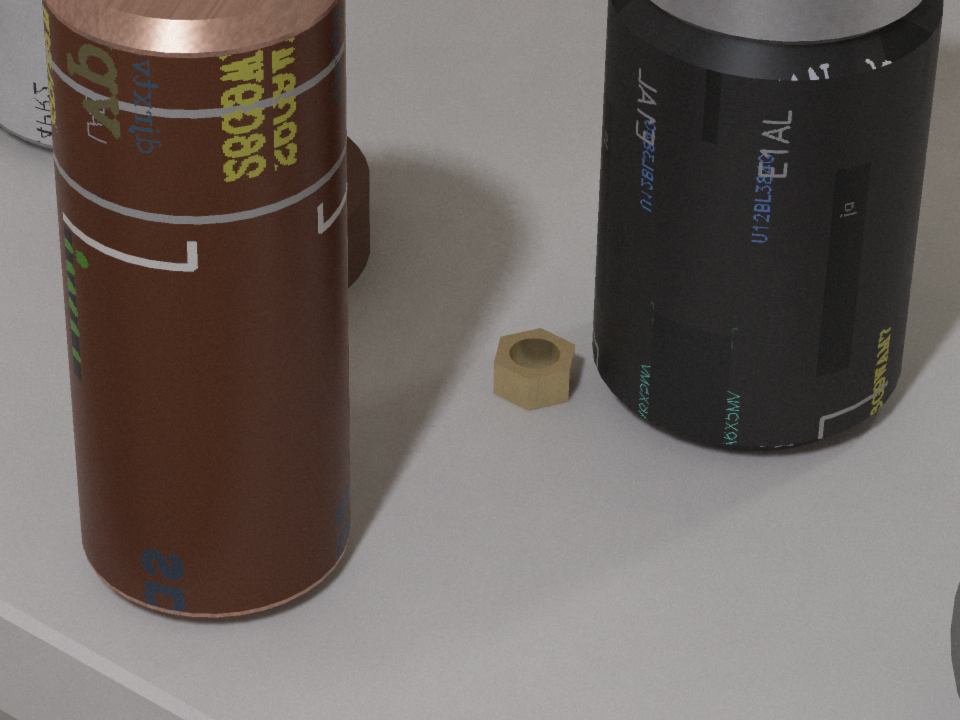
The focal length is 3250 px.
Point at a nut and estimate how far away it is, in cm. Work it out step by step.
Location: (534, 369)
Edges: (494, 367), (573, 371)
Size in pixels = √((573 − 494)² + (371 − 367)²) = 79 px
Real size ≈ 1.7 cm
Distance from the camera = focal length × real size / size in pixels = 3250 × 1.7 / 79 = 69.9 cm
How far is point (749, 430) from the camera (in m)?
0.663
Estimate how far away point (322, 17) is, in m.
0.559
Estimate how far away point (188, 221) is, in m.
0.568
